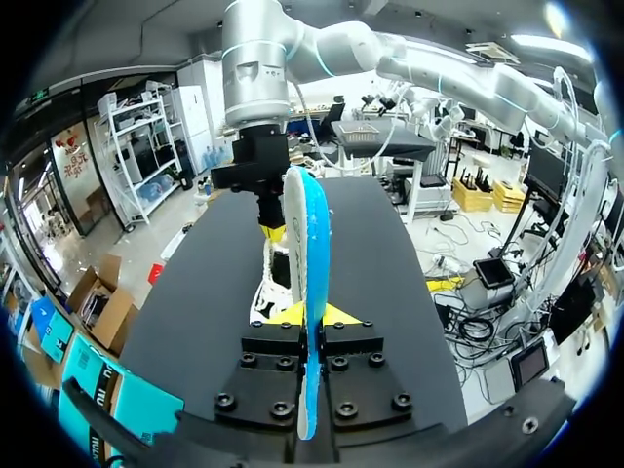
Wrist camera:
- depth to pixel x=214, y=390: 234 millimetres
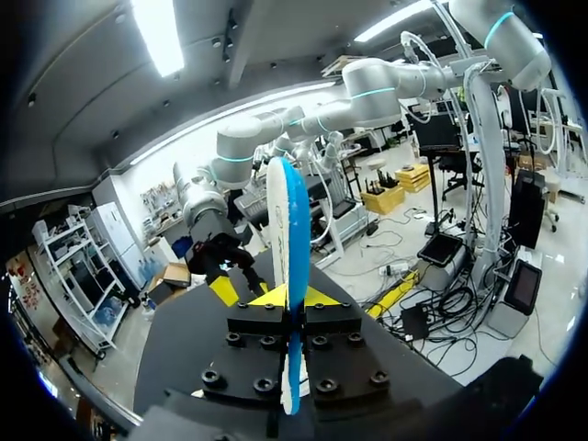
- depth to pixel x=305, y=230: 86 millimetres
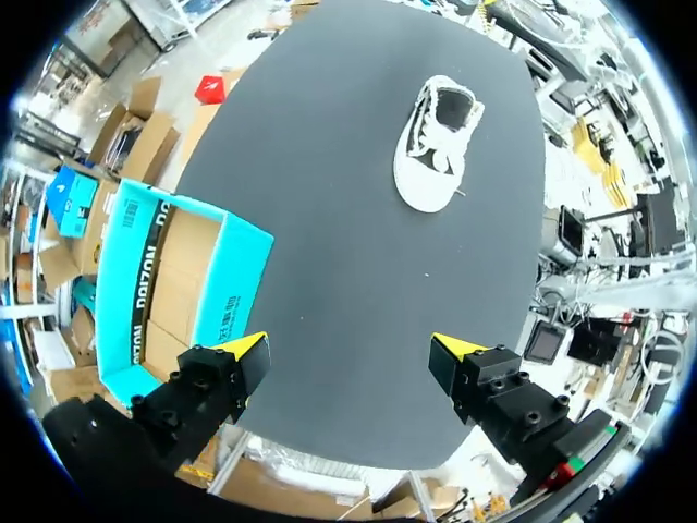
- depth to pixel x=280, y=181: 331 millimetres
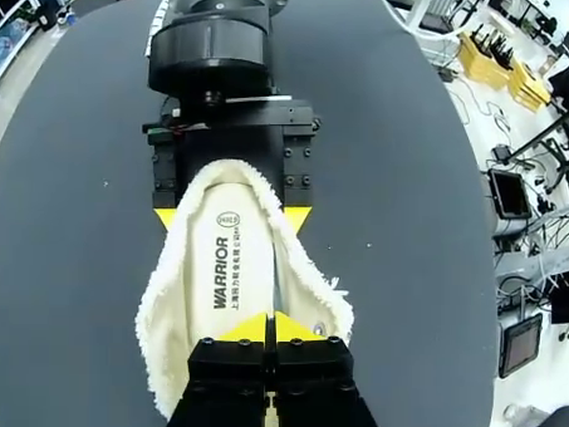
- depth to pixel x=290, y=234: 159 millimetres
